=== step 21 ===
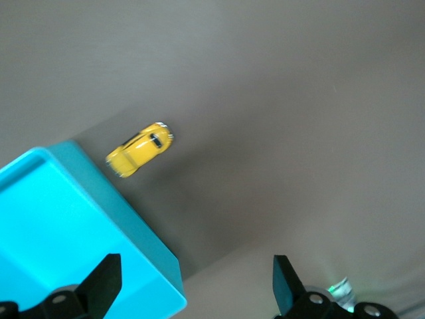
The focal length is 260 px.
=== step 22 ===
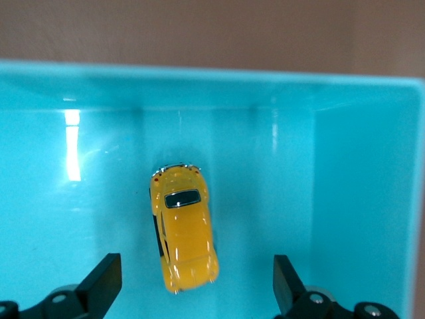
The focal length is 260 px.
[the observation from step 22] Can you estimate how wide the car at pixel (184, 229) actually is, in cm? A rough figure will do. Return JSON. {"result_cm": 4}
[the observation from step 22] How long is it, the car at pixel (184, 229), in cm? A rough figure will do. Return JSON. {"result_cm": 8}
